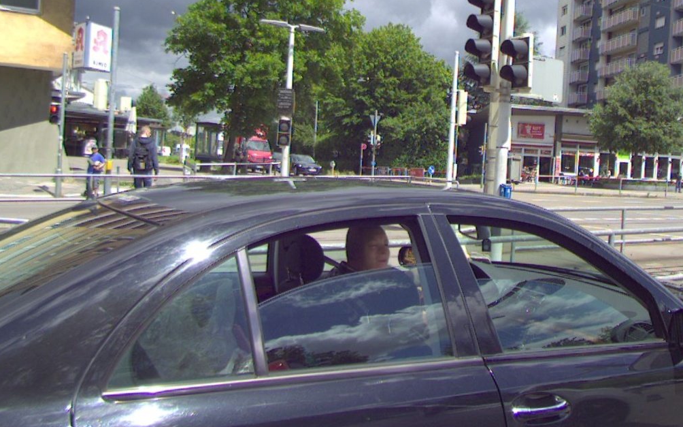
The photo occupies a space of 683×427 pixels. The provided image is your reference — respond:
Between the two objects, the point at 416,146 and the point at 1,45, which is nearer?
the point at 1,45

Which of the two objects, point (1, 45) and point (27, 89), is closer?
point (1, 45)

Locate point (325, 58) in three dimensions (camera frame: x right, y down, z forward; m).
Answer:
(-0.69, -6.66, 29.80)

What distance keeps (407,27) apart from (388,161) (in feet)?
45.6

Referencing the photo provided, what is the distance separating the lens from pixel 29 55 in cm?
2331

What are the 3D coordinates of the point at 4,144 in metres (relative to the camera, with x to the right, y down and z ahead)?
(-11.69, -2.34, 24.03)

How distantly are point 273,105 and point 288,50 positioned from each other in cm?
1590

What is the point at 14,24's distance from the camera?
2304cm

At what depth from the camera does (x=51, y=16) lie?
23.4 metres

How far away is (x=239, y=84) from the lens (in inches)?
1177

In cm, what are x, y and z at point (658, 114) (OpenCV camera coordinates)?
(2309, -686, 4700)

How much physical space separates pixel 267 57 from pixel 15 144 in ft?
33.1

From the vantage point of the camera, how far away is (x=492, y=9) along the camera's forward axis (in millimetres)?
7284

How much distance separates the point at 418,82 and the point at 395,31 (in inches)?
207

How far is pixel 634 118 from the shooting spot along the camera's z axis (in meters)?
47.1

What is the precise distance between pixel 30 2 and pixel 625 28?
220 ft

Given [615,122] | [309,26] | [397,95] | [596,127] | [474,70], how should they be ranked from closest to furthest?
[474,70]
[309,26]
[615,122]
[596,127]
[397,95]

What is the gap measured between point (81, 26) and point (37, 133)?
4.12 m

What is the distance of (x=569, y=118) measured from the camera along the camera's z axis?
57.0 m

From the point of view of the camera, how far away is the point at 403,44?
62796 millimetres

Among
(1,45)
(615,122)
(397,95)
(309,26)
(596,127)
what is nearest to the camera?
(1,45)

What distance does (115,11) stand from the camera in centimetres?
1404

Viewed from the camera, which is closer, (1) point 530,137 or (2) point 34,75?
(2) point 34,75
